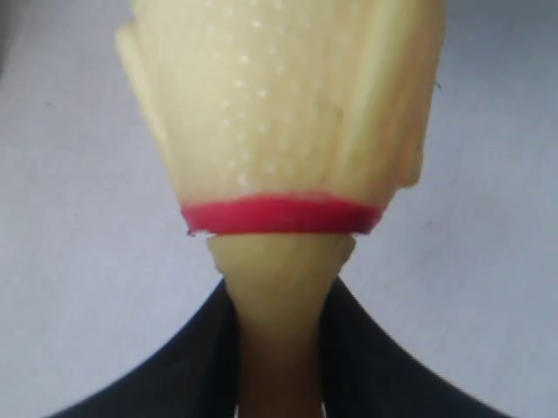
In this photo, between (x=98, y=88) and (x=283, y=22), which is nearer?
(x=283, y=22)

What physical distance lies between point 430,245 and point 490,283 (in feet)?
0.12

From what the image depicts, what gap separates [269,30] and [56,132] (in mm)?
259

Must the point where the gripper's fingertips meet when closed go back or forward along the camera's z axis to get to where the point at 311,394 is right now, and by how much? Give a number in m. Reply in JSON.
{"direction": "back", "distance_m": 0.025}

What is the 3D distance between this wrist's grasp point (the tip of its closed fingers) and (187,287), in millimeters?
158

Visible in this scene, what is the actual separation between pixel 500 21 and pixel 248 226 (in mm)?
239

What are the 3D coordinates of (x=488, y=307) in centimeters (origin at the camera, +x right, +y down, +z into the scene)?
(11.5, 6.5, 23.7)

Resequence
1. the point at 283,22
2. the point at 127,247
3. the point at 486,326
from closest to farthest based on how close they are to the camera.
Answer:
the point at 283,22 < the point at 486,326 < the point at 127,247

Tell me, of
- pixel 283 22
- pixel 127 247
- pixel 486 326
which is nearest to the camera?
pixel 283 22

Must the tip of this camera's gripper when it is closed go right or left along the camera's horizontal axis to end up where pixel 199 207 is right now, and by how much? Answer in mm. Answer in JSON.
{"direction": "left", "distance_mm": 17}

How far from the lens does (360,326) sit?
0.09 m

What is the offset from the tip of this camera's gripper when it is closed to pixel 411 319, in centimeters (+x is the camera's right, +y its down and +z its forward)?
(7.3, 4.1, 12.3)

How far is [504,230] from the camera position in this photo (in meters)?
0.24

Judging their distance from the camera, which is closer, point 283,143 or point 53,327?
point 283,143

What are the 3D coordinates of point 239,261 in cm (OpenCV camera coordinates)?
(-0.8, 1.4, 8.5)

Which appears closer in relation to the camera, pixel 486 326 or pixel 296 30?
pixel 296 30

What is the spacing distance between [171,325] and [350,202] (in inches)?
8.36

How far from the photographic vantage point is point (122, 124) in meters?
0.28

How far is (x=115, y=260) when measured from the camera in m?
0.27

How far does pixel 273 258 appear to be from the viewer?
8.3cm

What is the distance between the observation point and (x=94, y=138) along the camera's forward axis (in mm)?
284

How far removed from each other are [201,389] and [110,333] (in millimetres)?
231

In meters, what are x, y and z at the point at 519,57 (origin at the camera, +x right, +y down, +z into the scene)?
(0.137, -0.075, 0.246)

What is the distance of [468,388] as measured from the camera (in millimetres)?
234

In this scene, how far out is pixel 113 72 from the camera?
0.939ft

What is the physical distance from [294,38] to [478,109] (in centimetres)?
20.5

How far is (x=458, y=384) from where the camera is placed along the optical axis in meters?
0.23
